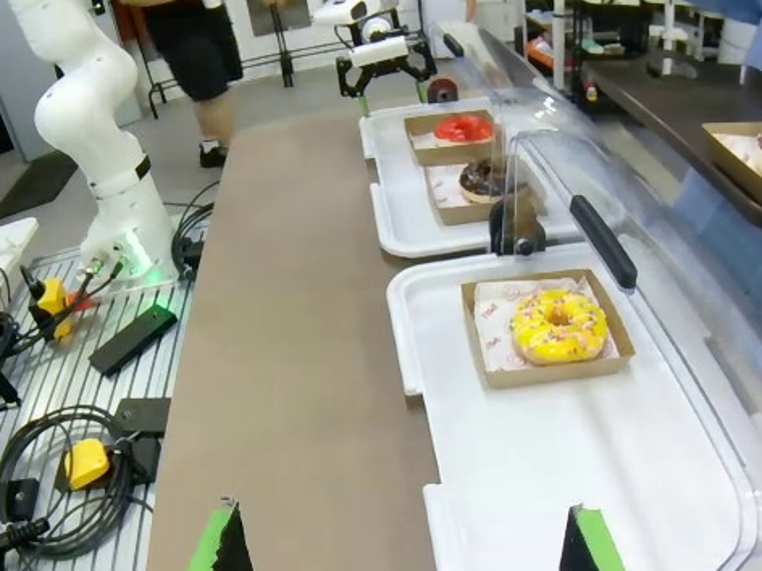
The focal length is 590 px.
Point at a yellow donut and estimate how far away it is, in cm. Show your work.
Pixel: (559, 328)
Edge pixels: (512, 332), (607, 320)
Apparent span = √((607 − 512)² + (332 − 320)²) = 96 px
Real span ≈ 9.3 cm
Depth = focal length × real span / apparent span = 590 × 9.3 / 96 = 57.2 cm
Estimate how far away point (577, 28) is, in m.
2.625
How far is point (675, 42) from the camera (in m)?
2.620
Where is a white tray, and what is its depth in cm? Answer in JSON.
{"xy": [630, 442], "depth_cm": 46.4}
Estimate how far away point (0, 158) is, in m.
3.921
